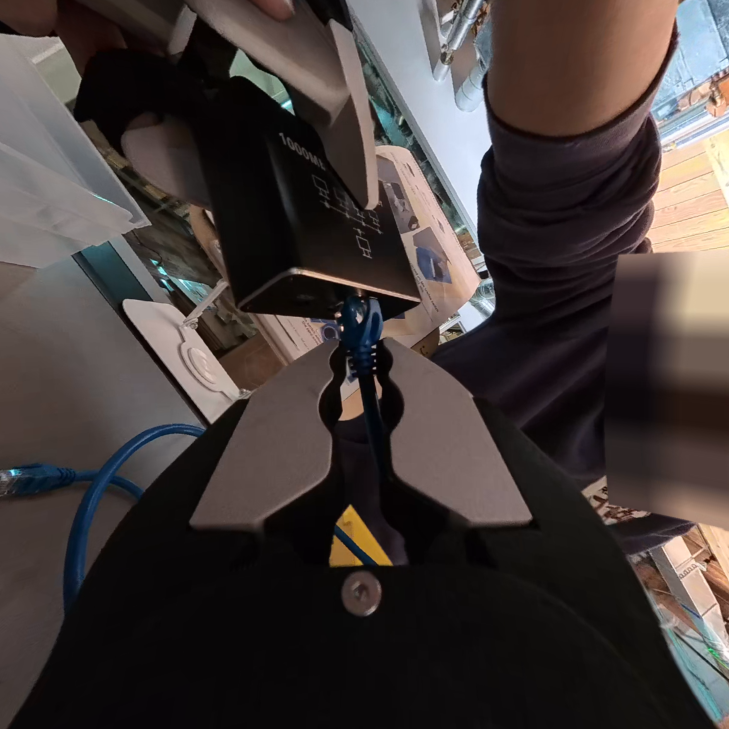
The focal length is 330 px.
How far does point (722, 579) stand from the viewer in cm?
423.7

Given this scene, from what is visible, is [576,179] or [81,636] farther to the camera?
[576,179]

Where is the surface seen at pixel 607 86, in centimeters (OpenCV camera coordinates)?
(10.5, -12.0, 14.2)

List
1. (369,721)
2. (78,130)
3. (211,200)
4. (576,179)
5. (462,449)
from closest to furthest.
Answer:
1. (369,721)
2. (462,449)
3. (211,200)
4. (576,179)
5. (78,130)

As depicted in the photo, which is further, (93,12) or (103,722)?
(93,12)

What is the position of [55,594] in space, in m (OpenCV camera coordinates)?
(-0.155, 0.116, 0.171)

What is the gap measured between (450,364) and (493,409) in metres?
0.396

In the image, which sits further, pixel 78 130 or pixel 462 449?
pixel 78 130

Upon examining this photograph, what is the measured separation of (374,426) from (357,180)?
86 millimetres

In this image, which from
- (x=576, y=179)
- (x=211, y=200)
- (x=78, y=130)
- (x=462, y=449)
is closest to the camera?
(x=462, y=449)

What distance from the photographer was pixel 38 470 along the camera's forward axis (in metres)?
0.187

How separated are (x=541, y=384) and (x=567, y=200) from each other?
248 millimetres

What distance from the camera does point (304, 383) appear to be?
0.101 metres

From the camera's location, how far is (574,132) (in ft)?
0.541

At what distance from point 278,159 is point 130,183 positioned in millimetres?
4179

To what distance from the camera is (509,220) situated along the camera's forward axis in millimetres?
264

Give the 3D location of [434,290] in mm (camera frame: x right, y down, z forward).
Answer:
(110, -115, 519)

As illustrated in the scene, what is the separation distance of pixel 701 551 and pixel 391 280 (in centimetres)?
620.5

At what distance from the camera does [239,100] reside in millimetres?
100

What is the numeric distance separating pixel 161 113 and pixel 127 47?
0.026 meters

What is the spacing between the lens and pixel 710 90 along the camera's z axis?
1.407 meters

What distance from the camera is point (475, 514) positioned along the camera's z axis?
65 mm

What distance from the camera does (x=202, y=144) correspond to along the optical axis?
0.104m
